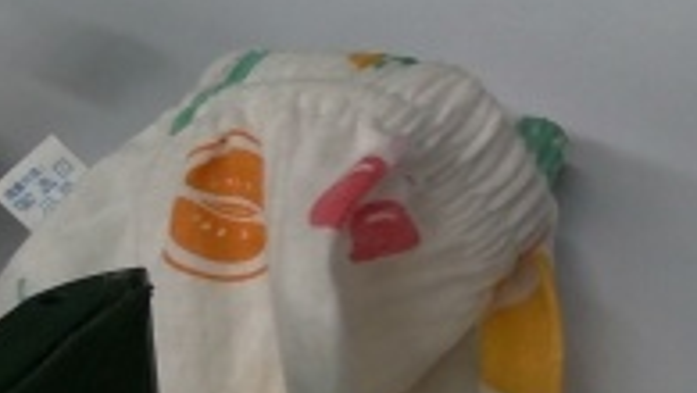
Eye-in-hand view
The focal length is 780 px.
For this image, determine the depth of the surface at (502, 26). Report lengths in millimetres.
~196 mm.
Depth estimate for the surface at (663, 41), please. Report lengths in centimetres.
~17.0 cm.
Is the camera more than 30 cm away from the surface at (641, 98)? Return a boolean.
False
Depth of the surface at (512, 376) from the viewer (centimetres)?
~13.3 cm.
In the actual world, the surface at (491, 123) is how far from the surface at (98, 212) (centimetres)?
~9.0 cm.
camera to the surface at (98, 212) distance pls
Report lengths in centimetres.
~17.3 cm.
